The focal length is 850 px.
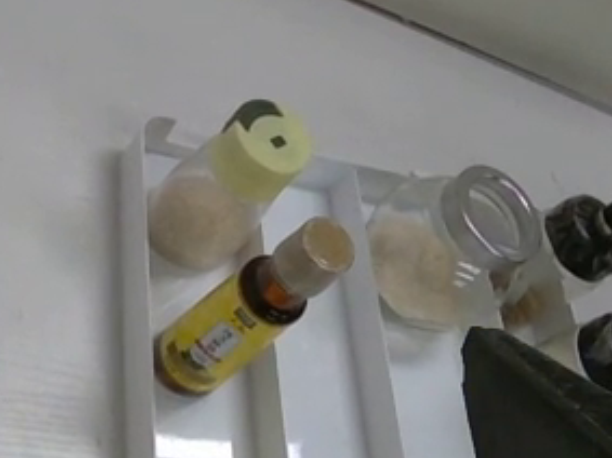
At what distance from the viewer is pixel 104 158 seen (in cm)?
51.7

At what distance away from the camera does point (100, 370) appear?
44.8 cm

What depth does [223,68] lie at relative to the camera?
2.013 feet

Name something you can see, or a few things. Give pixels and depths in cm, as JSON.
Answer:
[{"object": "tray", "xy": [135, 370], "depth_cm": 44.5}]

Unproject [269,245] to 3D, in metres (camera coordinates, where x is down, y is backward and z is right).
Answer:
(0.011, -0.552, -0.025)

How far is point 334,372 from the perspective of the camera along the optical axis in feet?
1.75

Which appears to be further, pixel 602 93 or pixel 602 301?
pixel 602 93

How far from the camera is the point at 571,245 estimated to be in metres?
0.56

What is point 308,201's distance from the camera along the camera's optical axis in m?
0.59

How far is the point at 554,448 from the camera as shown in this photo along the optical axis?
0.10 m

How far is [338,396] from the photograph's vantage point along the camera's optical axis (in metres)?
0.53

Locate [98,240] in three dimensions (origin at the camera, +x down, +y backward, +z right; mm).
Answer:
(7, -486, -121)

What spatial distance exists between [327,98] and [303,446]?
284 millimetres

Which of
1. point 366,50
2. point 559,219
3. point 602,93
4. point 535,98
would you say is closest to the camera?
point 559,219

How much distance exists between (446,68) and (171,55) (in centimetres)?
28.6

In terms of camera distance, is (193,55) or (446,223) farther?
(193,55)

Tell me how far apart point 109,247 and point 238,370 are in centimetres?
11.0

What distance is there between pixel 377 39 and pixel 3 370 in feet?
1.47
